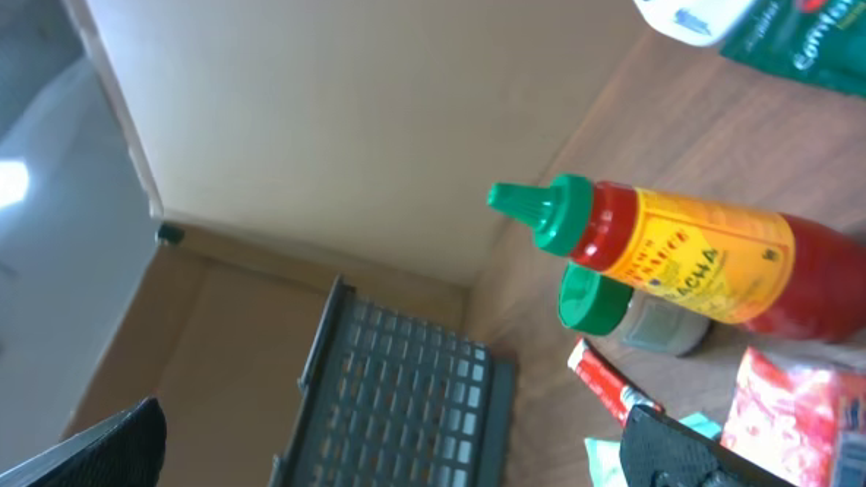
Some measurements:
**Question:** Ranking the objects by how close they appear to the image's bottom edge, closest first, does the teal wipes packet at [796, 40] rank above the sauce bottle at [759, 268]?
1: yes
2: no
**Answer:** 2

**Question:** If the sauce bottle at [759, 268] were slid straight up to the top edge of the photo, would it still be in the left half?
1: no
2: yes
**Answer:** 1

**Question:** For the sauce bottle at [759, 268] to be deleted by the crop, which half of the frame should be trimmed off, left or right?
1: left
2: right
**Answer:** 2

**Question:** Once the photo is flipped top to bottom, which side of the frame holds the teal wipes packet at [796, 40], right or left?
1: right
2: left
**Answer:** 1

